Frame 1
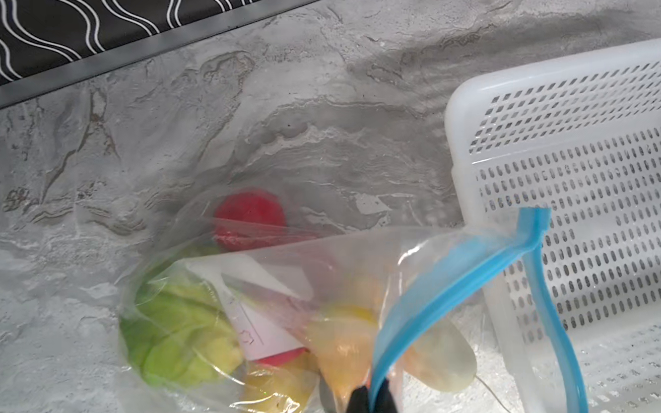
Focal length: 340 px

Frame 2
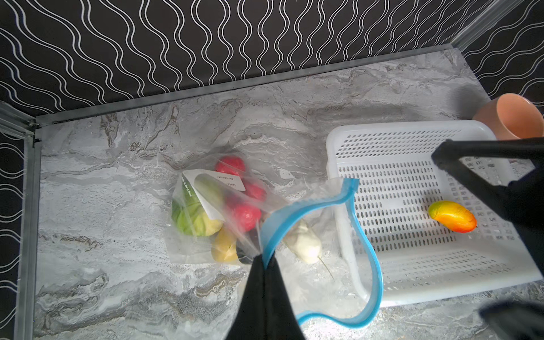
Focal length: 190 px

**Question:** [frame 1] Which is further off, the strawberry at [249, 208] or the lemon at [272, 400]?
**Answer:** The strawberry

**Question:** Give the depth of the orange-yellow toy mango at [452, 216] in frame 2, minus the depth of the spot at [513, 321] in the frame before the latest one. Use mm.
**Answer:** 163 millimeters

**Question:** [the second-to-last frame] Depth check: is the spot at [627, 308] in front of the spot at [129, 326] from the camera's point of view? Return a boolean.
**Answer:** False

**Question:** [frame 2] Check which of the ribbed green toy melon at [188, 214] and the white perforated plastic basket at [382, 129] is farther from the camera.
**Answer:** The white perforated plastic basket

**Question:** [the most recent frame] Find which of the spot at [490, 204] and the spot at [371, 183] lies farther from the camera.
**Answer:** The spot at [371, 183]

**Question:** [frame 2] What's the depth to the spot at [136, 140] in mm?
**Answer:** Around 403 millimeters

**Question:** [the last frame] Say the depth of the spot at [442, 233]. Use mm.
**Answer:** Around 411 millimeters

